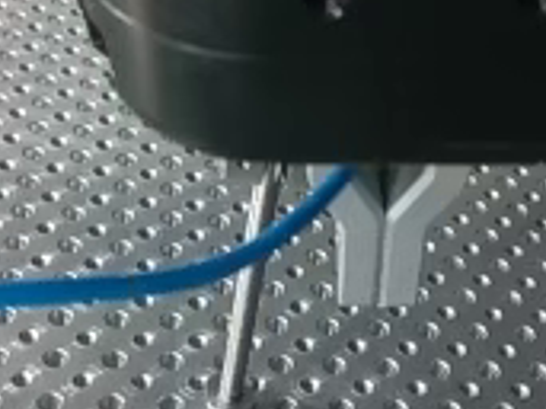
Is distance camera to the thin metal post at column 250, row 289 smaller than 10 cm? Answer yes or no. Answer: no
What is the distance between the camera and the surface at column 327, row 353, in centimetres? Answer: Approximately 35.9 cm.
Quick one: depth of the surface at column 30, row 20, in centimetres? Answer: 51.9 cm or so.
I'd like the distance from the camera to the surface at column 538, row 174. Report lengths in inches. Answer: Its depth is about 18.6 in.
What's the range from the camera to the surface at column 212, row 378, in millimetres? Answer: The surface at column 212, row 378 sits about 341 mm away.
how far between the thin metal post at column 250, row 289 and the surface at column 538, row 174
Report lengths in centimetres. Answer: Approximately 22.7 cm.
